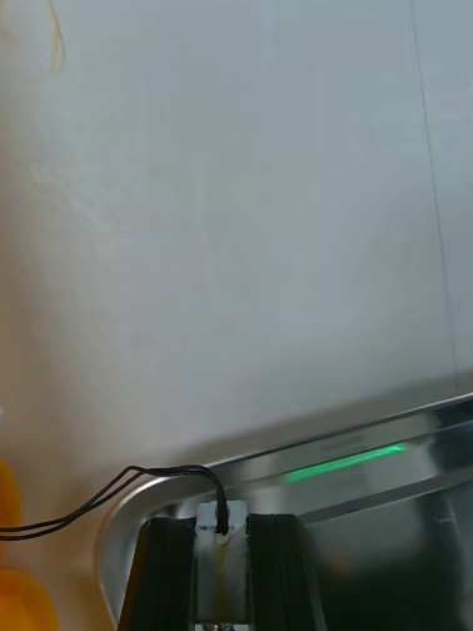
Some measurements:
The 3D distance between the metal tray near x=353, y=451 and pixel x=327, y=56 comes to 6.4 inches.
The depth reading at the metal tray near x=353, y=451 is 8.5 inches.
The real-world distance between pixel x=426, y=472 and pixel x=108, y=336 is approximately 6.1 inches.
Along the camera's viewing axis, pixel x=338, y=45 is 7.3 inches out.
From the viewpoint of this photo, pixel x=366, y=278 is 8.2 inches away.
